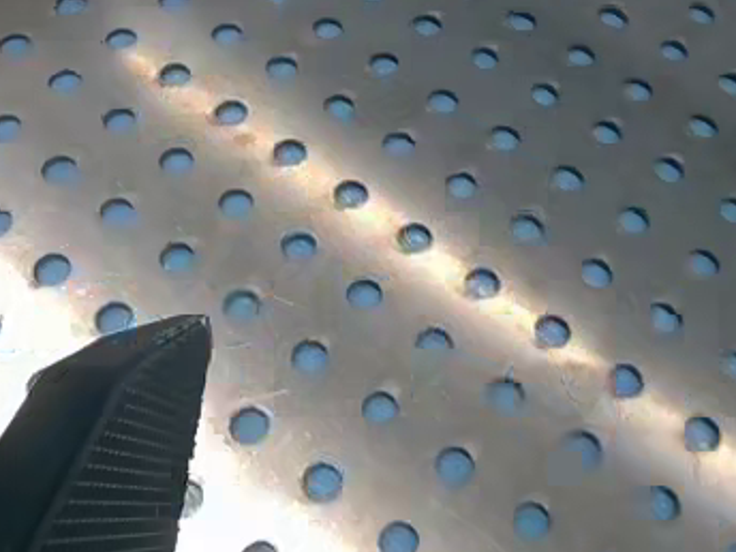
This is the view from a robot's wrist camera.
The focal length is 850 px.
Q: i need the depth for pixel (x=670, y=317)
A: Approximately 16.6cm.
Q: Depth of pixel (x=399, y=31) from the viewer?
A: Approximately 19.7cm.
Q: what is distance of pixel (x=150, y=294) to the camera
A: Approximately 15.9cm.
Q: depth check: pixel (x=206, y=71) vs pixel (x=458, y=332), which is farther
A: Pixel (x=206, y=71).
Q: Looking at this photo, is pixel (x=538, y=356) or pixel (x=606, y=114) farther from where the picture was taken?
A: Pixel (x=606, y=114).
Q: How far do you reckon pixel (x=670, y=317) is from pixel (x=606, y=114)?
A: Approximately 5.1cm.
